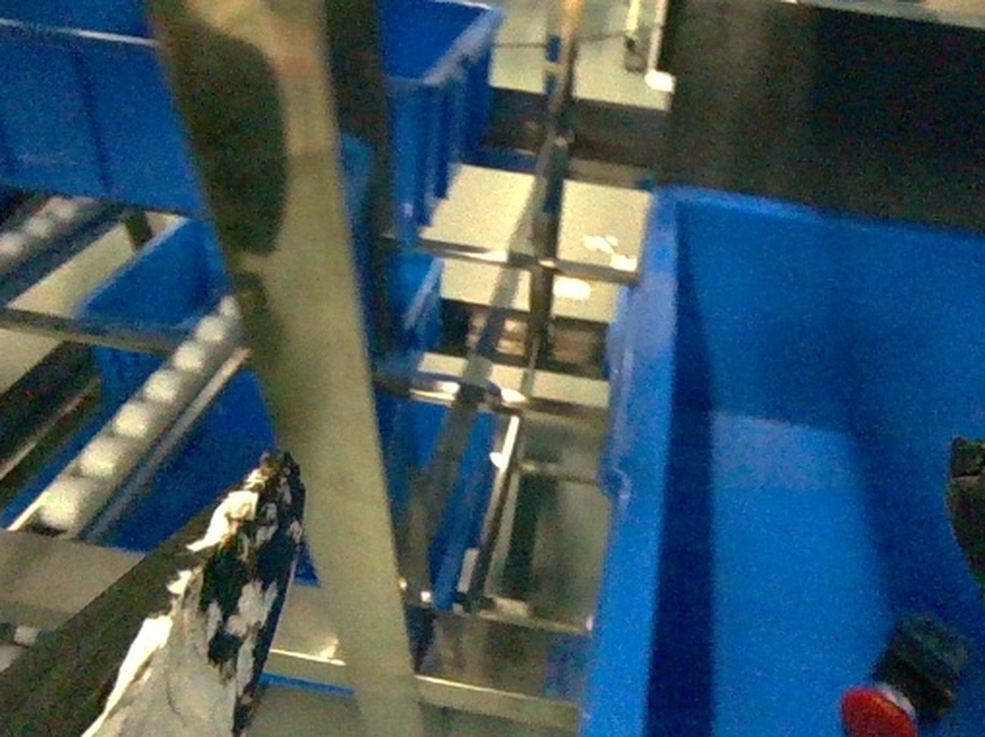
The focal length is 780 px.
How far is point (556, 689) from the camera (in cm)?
41.7
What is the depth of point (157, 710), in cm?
6.7
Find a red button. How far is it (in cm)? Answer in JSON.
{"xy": [864, 716], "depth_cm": 38.1}
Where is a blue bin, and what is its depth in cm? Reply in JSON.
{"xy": [811, 449], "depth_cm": 54.5}
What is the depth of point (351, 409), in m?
0.25
